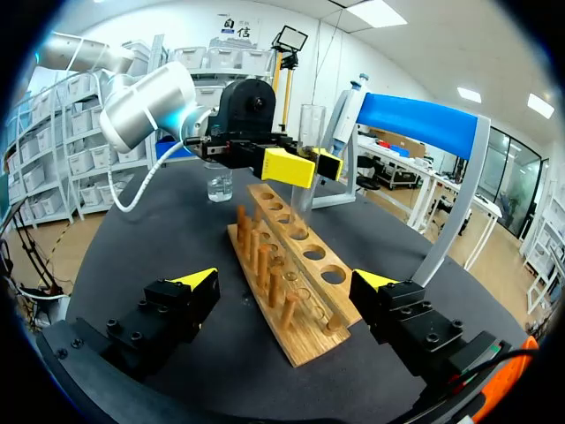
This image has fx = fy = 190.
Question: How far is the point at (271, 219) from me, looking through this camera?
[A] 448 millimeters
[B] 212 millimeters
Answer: B

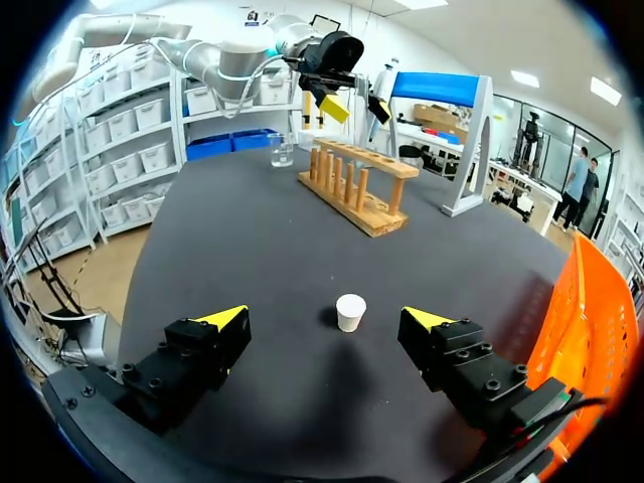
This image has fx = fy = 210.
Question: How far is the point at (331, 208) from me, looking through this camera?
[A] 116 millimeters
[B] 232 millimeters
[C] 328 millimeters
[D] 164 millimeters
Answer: C

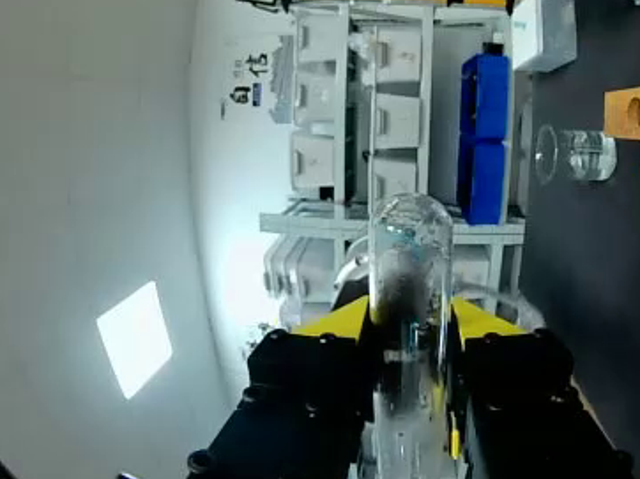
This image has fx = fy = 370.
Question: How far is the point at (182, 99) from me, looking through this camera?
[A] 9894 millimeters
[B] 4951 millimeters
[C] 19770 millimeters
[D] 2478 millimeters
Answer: D

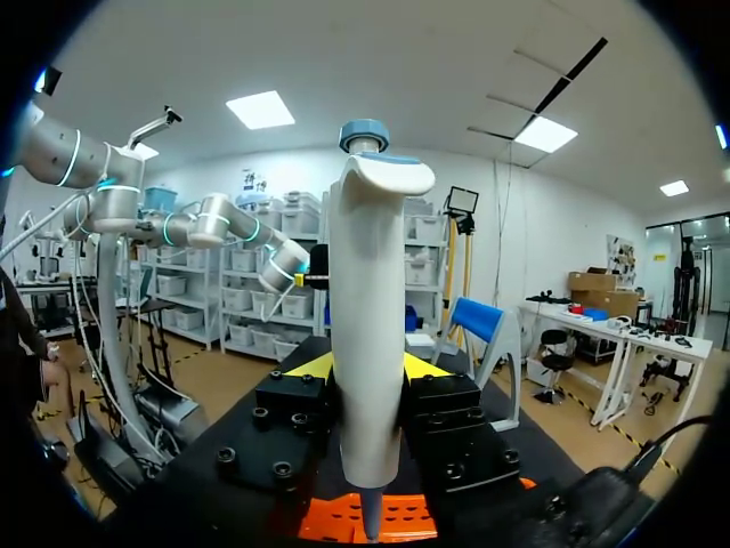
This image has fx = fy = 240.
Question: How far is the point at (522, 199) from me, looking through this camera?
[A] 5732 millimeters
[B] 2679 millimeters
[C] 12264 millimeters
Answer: B

